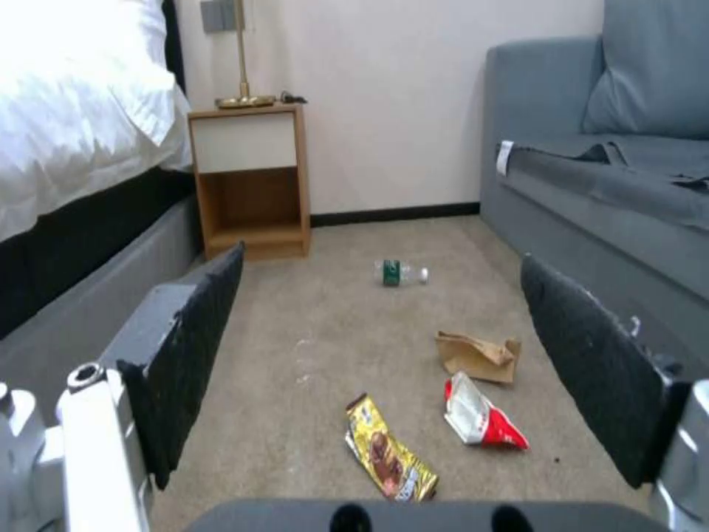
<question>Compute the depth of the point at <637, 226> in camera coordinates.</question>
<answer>Approx. 0.762m</answer>
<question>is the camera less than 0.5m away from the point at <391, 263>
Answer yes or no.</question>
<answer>No</answer>
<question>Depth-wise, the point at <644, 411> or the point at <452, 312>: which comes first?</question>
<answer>The point at <644, 411></answer>
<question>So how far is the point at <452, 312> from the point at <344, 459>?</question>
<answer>Approx. 0.532m</answer>
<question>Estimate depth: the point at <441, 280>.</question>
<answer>Approx. 1.232m</answer>
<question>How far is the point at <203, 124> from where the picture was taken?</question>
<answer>Approx. 1.303m</answer>
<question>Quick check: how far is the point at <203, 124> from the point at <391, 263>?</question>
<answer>Approx. 0.777m</answer>
